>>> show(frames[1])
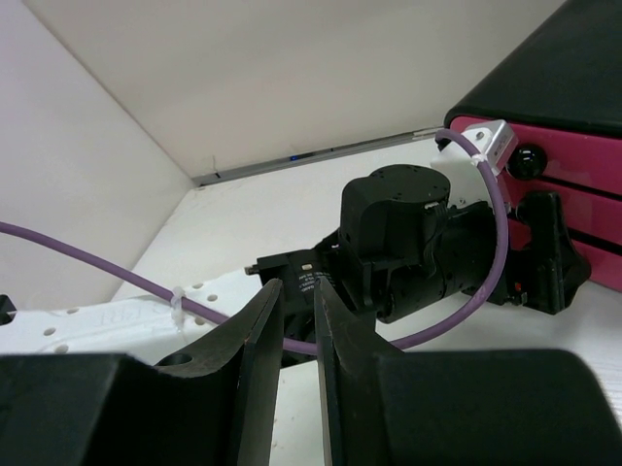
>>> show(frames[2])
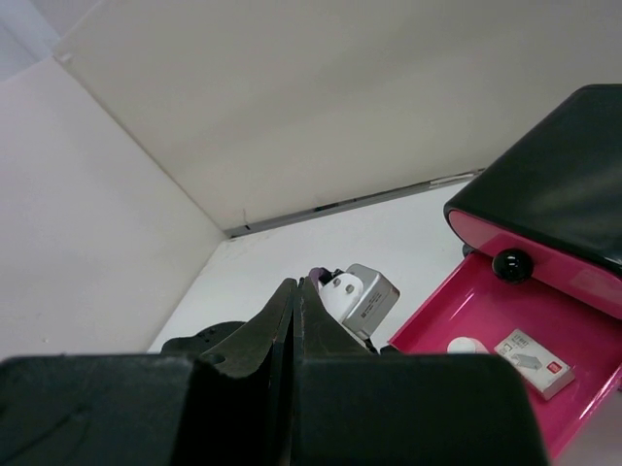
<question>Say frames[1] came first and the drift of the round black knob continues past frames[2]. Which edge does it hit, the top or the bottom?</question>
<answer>the bottom</answer>
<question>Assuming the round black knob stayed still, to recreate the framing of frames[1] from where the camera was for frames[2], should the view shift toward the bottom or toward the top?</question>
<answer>toward the bottom</answer>
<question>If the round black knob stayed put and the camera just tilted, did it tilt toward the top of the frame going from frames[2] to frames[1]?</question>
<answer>no</answer>
